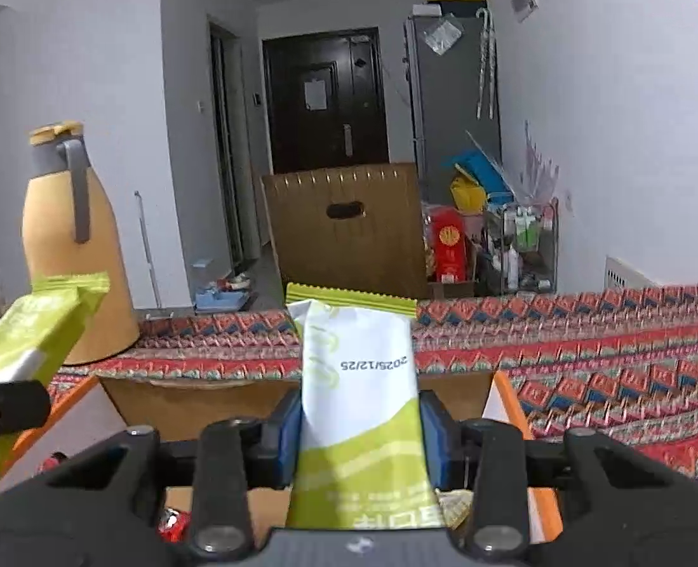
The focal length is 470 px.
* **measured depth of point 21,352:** 0.16m
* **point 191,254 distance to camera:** 2.85m
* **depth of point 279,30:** 4.23m
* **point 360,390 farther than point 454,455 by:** 0.04m
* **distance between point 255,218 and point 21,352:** 4.10m
